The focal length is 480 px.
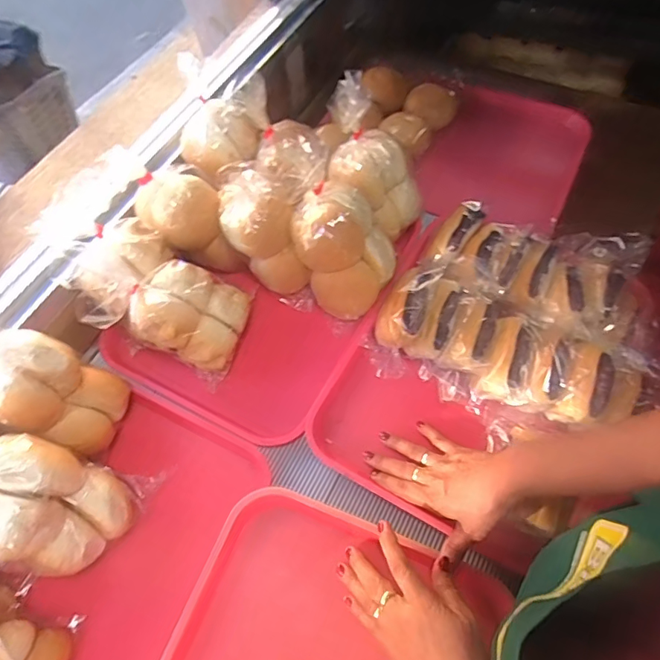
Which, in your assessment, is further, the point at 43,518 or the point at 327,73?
the point at 327,73

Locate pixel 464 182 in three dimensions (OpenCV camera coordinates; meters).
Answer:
(0.215, -0.233, 0.780)

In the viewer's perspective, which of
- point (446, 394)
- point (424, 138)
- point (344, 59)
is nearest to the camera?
point (446, 394)

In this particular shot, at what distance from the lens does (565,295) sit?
563 millimetres

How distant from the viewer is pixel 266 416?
571 millimetres

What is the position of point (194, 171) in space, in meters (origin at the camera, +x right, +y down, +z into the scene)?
(-0.167, -0.194, 0.606)

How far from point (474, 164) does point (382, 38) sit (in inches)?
21.16

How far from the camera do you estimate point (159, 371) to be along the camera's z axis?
60.8 centimetres

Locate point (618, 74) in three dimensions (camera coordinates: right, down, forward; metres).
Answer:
(0.586, -0.517, 1.002)

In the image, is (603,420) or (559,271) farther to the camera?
(559,271)

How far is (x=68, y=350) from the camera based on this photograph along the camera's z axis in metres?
0.502

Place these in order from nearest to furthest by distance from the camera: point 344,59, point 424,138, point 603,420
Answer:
point 603,420 < point 424,138 < point 344,59

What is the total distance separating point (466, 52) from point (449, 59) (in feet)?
0.244

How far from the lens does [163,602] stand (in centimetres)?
49.6

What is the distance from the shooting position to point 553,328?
0.547 meters

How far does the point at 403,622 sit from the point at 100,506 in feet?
0.990

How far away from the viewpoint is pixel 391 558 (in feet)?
1.391

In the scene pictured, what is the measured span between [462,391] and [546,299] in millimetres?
148

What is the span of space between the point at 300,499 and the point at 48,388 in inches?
11.04

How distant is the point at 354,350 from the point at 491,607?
30.8 cm

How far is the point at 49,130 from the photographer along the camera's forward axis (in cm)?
103.9

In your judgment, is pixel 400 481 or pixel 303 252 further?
pixel 303 252

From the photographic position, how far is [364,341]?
0.599 metres
